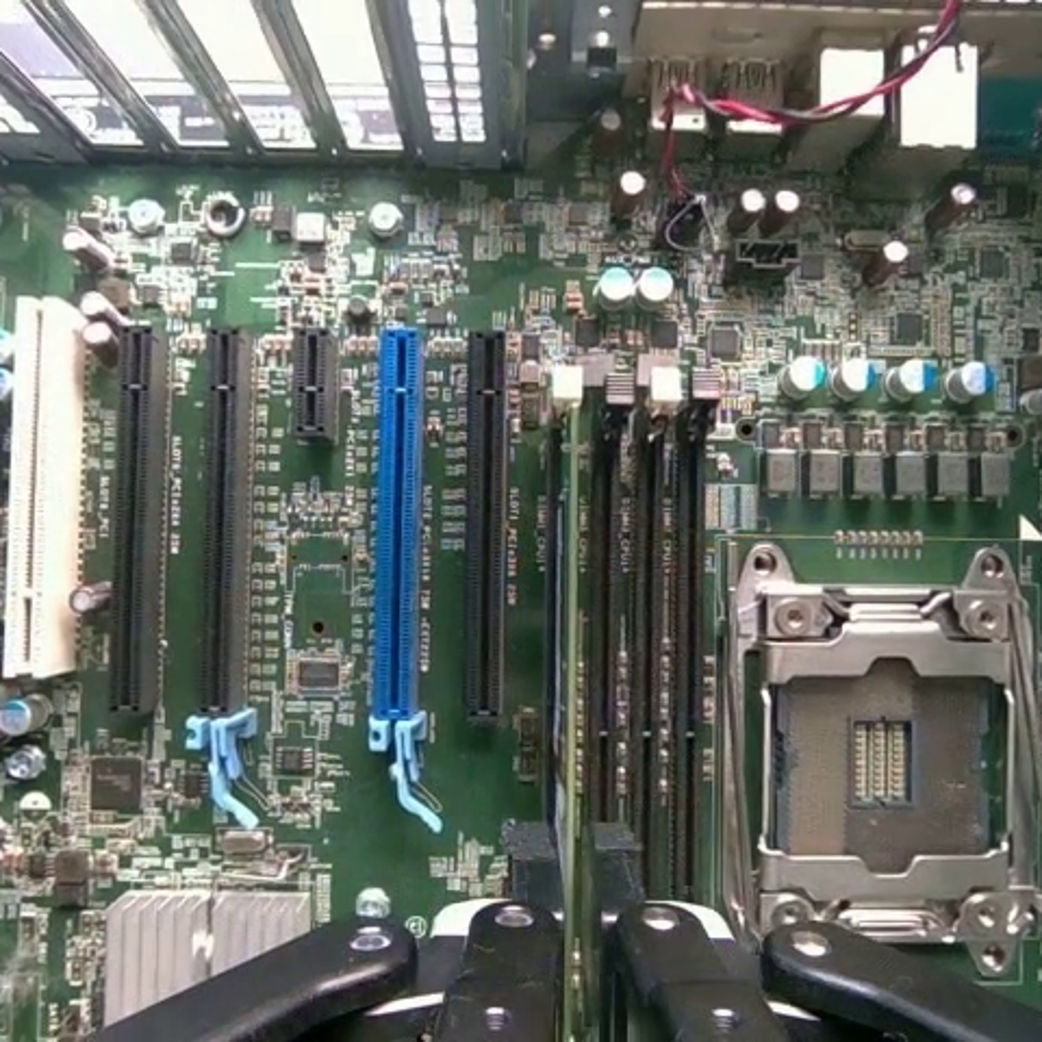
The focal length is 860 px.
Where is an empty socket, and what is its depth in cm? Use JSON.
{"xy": [893, 763], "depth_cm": 20.6}
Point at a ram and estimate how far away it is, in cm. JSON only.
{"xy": [572, 652], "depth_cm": 18.0}
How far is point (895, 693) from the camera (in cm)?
20.5
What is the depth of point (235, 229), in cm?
20.8
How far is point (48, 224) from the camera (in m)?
0.208
